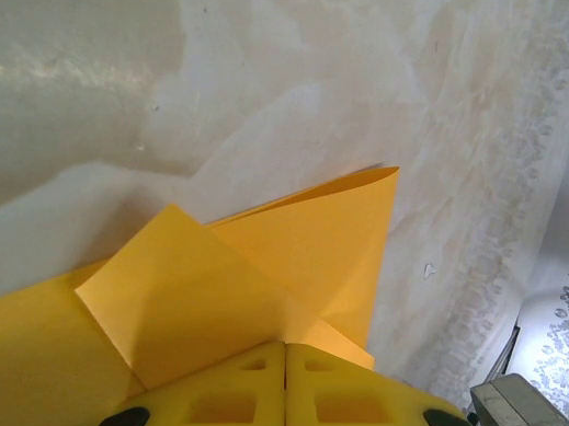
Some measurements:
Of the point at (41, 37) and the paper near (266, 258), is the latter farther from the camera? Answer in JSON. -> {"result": true}
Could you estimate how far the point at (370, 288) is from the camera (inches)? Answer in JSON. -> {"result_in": 4.8}
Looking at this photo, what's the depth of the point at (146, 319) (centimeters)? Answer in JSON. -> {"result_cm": 6.4}
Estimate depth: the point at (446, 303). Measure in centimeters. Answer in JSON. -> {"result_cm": 21.8}
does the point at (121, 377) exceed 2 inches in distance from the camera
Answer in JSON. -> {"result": true}
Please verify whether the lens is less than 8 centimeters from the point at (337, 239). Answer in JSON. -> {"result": false}
